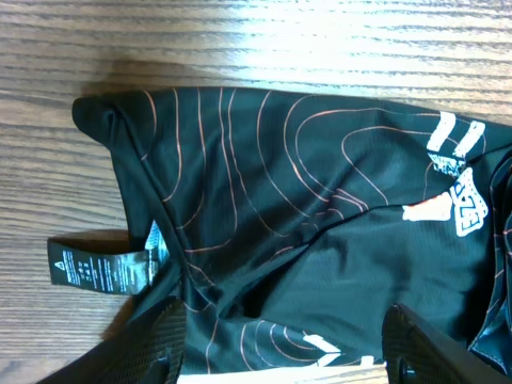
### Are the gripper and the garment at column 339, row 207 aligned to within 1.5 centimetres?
No.

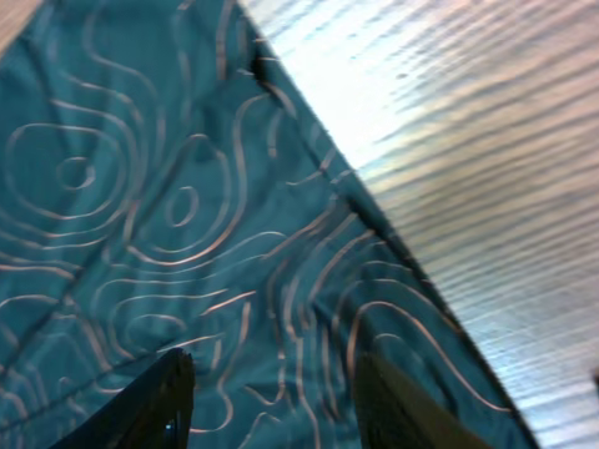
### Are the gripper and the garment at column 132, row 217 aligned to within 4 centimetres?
No.

